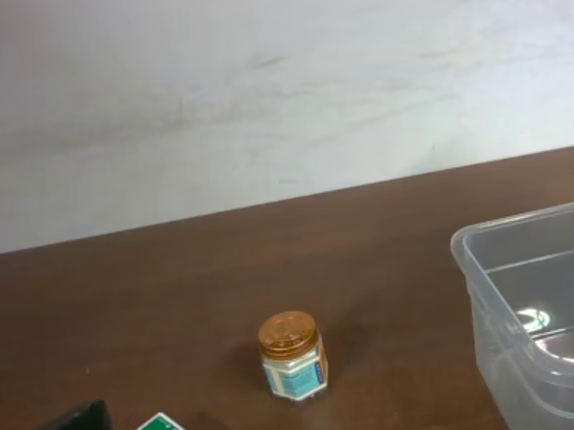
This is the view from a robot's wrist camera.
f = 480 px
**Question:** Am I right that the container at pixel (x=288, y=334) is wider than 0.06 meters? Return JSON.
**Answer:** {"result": false}

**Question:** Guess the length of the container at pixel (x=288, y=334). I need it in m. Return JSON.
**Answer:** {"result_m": 0.060}

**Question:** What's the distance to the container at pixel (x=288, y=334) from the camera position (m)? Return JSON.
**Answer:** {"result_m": 0.315}

